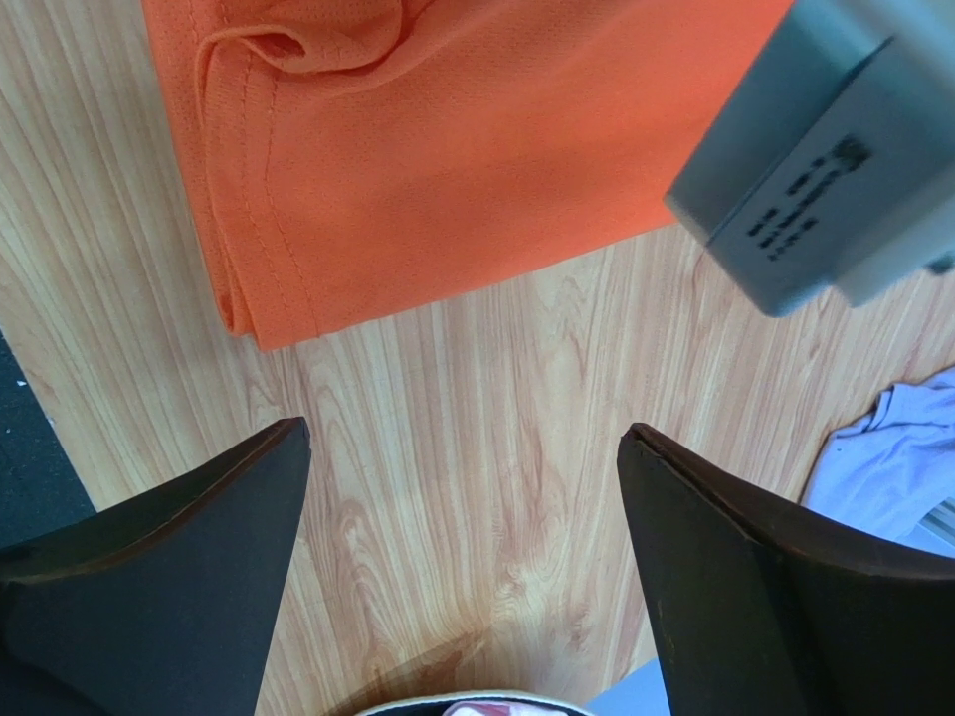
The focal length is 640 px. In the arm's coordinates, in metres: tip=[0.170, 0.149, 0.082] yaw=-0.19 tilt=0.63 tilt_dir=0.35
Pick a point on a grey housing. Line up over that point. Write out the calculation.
Grey housing: pixel (854, 149)
Where the gripper would land: (349, 313)
Offset right in the picture ≈ 0.025 m
Offset up in the picture ≈ 0.073 m
Picture right, in the arm's axes = (cos(yaw), sin(yaw)) = (cos(-0.19), sin(-0.19)) = (0.982, -0.189)
Picture up, in the arm's axes = (-sin(yaw), cos(yaw)) = (0.189, 0.982)
Move = offset right × picture right + offset up × picture up = 0.025 × (0.982, -0.189) + 0.073 × (0.189, 0.982) = (0.038, 0.067) m
Target = tip + move = (0.170, 0.149) + (0.038, 0.067) = (0.208, 0.216) m
Length of the move = √(0.038² + 0.067²) = 0.077 m
Already lined up (within 0.02 m)? 0.077 ≥ 0.02, so no
